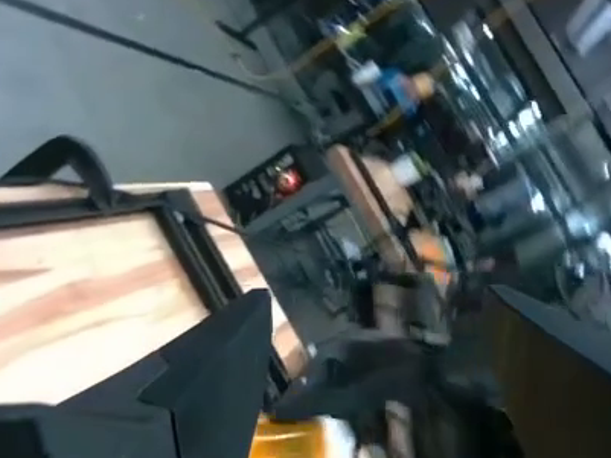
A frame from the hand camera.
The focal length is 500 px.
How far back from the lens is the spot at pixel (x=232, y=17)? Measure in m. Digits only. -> 4.90
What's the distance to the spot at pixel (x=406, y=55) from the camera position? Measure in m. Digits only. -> 4.39
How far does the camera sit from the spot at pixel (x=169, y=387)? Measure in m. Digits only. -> 0.06
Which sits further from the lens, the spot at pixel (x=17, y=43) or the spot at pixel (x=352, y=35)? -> spot at pixel (x=352, y=35)
